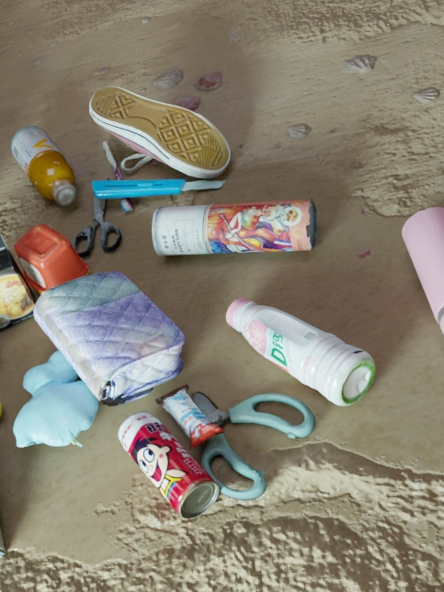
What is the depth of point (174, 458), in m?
0.932
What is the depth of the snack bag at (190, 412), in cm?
98.9
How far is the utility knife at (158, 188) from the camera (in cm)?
128.0
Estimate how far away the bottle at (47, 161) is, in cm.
137.2
